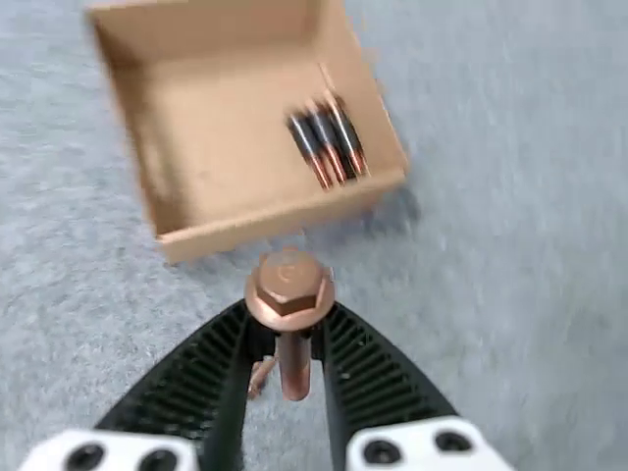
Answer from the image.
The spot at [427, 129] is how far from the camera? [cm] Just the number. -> 43.9
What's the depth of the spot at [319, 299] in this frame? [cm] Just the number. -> 11.4
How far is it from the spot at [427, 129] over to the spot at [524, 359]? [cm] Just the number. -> 22.6
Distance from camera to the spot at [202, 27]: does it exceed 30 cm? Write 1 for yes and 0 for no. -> 1
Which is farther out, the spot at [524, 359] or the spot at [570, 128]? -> spot at [570, 128]
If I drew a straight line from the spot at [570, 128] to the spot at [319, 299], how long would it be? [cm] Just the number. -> 46.1
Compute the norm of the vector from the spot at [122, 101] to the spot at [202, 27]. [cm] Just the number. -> 9.4
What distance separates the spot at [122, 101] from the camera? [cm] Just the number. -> 38.6
